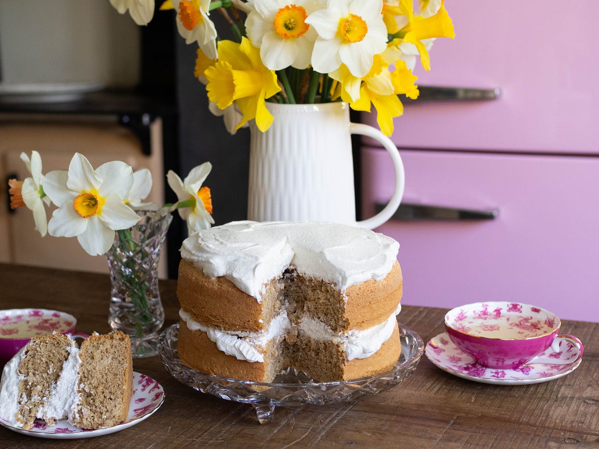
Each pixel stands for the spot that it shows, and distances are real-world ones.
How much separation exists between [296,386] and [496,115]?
1241 millimetres

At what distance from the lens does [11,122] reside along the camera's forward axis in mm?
2366

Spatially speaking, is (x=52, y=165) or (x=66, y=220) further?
(x=52, y=165)

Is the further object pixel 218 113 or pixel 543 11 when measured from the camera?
pixel 543 11

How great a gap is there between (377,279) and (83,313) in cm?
55

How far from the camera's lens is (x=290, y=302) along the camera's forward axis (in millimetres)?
925

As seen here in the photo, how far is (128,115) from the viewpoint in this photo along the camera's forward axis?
2.19m

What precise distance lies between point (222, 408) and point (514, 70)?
129 cm

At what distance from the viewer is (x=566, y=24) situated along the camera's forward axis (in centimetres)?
175

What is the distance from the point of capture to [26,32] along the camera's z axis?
9.62 feet

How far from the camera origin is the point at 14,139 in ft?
7.80

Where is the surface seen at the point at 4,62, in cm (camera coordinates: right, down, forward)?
(-123, -67, 301)

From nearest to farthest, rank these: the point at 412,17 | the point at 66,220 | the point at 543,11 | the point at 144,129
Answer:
the point at 66,220 < the point at 412,17 < the point at 543,11 < the point at 144,129

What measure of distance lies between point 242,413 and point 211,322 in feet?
0.37

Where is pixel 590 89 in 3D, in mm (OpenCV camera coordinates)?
(692, -322, 1761)

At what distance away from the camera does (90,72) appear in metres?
2.89

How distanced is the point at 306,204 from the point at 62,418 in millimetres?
456

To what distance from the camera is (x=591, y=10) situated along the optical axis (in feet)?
5.68

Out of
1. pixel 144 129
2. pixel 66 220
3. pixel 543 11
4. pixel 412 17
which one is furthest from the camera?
pixel 144 129

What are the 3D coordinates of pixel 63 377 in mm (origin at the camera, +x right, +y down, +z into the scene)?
(-264, 171, 803)

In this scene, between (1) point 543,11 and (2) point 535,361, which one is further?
(1) point 543,11

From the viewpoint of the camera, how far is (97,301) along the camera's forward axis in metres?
1.23

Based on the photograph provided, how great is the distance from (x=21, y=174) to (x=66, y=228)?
1.66 metres
